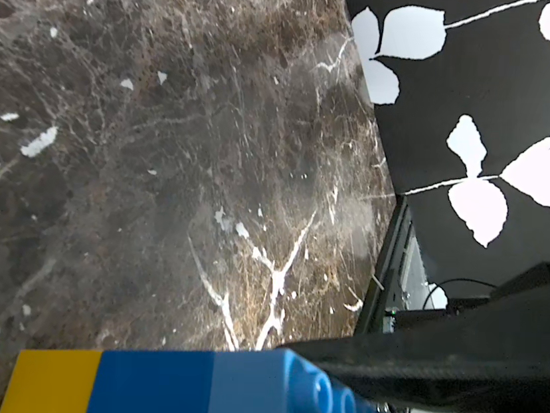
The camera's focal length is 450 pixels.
> What is the distance between the camera and the blue brick @ (152, 393)?
A. 4 in
B. 6 in
A.
> Need the closer of the point at (464, 56) and the point at (267, 82) to the camera.
A. the point at (464, 56)
B. the point at (267, 82)
B.
> Let me know the depth of the point at (40, 120).
A. 4 in
B. 6 in
B.
